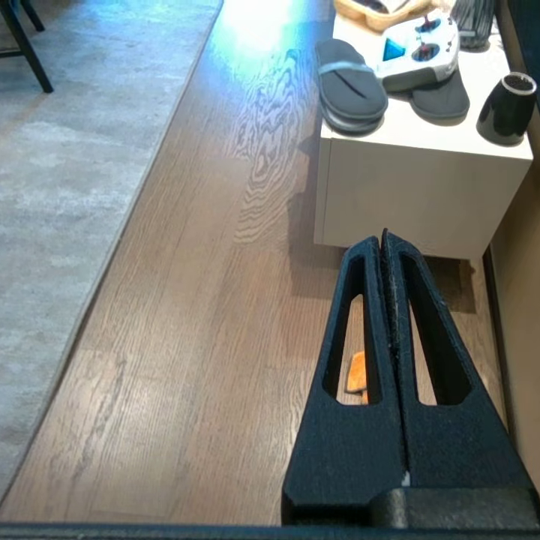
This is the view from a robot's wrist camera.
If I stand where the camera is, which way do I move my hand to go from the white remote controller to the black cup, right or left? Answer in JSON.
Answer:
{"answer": "right"}
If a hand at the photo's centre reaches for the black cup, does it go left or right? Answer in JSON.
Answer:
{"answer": "right"}
